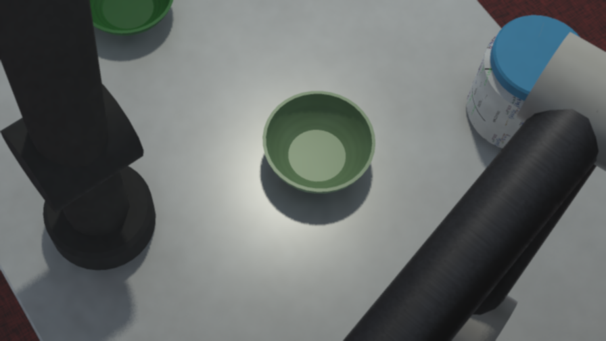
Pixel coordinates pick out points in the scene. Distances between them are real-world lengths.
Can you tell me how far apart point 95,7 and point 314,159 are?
263 mm

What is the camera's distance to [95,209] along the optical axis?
73.2cm

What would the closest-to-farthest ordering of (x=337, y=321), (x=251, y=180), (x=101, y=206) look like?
(x=101, y=206) < (x=337, y=321) < (x=251, y=180)

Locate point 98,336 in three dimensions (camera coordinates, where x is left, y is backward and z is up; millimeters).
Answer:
(170, -779, -138)

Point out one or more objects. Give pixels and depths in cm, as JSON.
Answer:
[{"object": "bowl", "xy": [318, 141], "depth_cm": 86.2}]

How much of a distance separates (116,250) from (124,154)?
13.0 cm

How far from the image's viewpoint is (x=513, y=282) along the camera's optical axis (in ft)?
1.879

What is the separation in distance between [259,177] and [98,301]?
0.583 ft

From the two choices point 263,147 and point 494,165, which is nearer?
point 494,165

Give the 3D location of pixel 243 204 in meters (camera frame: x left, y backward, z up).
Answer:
(0.053, -0.836, -0.030)

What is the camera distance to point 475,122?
2.842ft

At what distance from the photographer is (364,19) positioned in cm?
92.6

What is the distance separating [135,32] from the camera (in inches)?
34.36

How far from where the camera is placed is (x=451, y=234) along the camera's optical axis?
478mm

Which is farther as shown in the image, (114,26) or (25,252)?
(114,26)

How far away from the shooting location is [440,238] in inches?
18.93

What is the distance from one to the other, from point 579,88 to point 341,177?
14.79 inches

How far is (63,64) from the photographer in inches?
19.64
